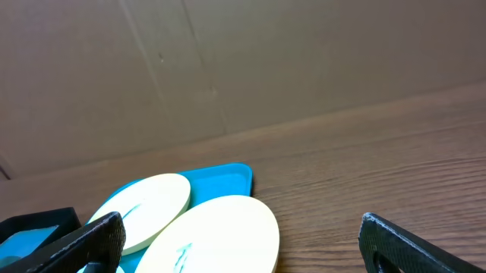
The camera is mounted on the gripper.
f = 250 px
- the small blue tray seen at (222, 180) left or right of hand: Left.
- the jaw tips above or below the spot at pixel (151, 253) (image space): Above.
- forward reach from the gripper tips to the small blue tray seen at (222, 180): 30.8 cm.
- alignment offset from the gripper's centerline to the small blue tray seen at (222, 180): Left by 3.6 cm / down by 19.4 cm.
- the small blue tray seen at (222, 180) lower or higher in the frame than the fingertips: Higher.
